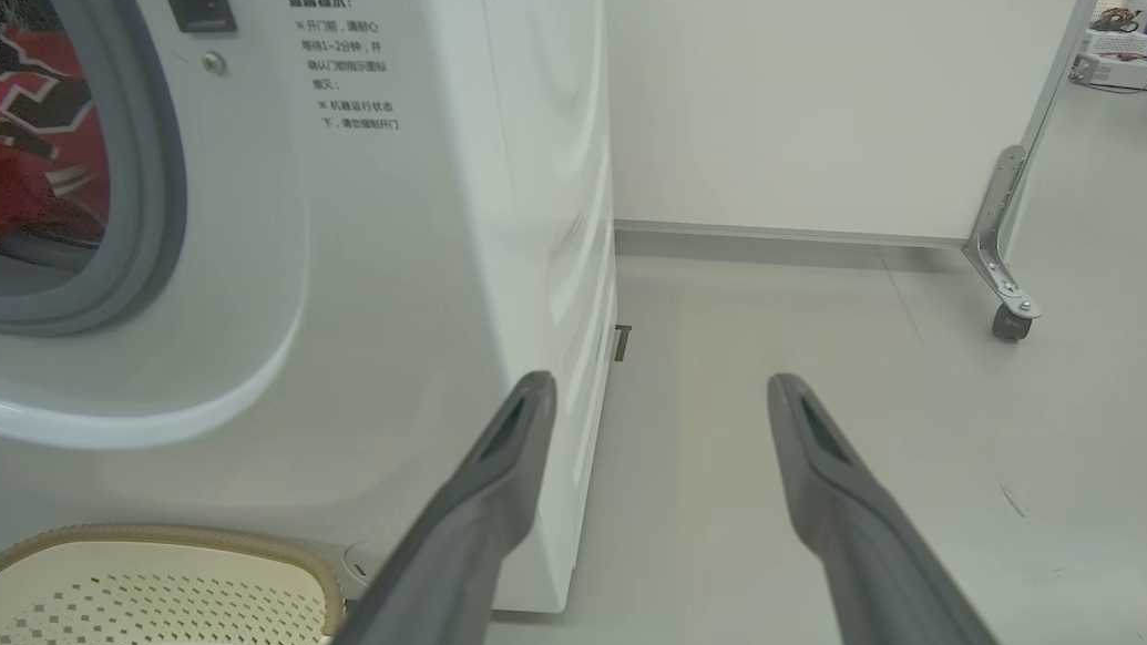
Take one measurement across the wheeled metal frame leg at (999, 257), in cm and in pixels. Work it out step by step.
Actual size ~ 24.0 cm
Opposite edges: (993, 173), (1006, 338)
Apparent size = sqrt((1006 - 993)**2 + (338 - 173)**2) = 166 px
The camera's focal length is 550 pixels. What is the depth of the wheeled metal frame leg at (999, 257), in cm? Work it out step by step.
Depth = focal length * actual size / apparent size = 550 * 24.0 / 166 = 79.5 cm
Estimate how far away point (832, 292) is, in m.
0.868
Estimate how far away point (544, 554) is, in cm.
38.2
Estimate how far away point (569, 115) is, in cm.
37.7
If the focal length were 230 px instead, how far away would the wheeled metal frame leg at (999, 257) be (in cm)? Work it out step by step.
Depth = focal length * actual size / apparent size = 230 * 24.0 / 166 = 33.3 cm
